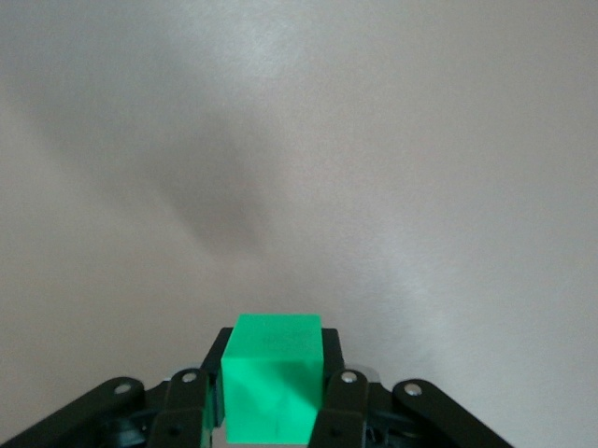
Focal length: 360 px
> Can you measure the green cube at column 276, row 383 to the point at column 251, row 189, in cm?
approx. 13.4 centimeters
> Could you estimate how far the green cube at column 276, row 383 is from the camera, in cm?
approx. 12.6 centimeters
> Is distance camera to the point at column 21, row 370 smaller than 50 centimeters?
yes
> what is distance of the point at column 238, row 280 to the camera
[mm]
approx. 246 millimeters
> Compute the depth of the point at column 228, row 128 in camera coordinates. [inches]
approx. 8.8 inches
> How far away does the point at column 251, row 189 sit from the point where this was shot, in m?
approx. 0.232 meters
